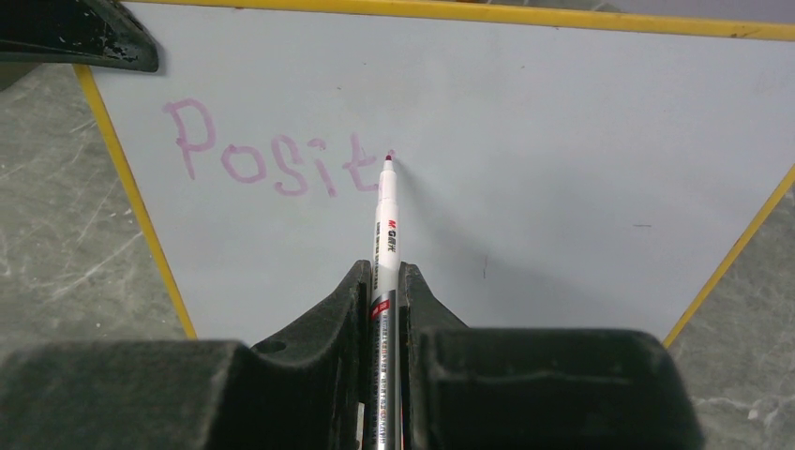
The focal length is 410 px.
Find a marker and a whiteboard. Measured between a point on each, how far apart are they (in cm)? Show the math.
Marker: at (387, 219), depth ≈ 15.7 cm
Whiteboard: at (592, 144), depth ≈ 19.8 cm
Difference across the image ≈ 10.5 cm
Depth difference = 19.8 − 15.7 = 4.1 cm
Distance = √(difference across the image² + depth difference²) = √(10.5² + 4.1²) = 11.3 cm
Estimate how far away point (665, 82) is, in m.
0.180
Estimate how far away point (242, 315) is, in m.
0.265
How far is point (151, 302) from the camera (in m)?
0.353
